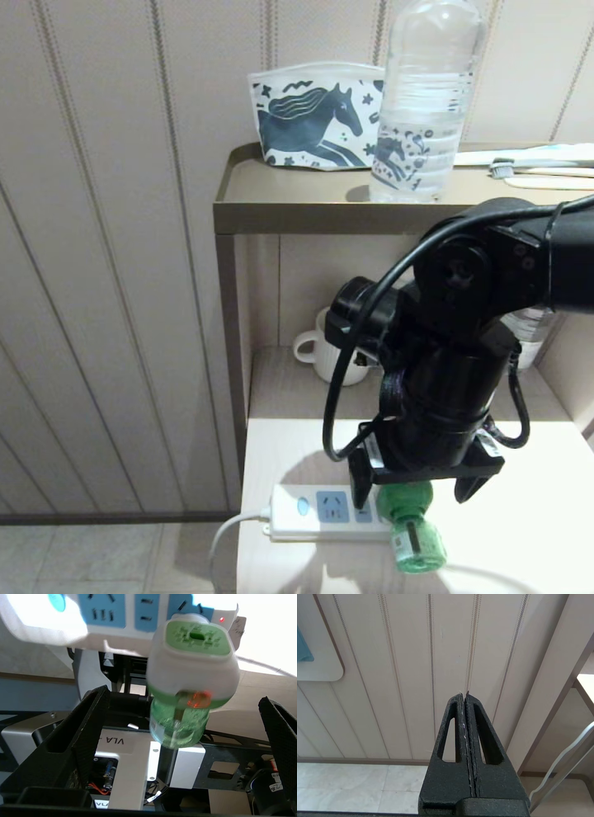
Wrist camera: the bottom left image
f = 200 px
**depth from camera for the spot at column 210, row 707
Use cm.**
It's about 10.2 cm away.

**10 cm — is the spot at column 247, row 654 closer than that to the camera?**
No

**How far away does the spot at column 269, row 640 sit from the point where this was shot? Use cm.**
I'd estimate 19.2 cm.

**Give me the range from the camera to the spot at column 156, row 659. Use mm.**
100 mm.

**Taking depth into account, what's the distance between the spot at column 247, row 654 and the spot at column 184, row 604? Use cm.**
Roughly 10.2 cm.

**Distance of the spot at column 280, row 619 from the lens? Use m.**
Maybe 0.176 m.

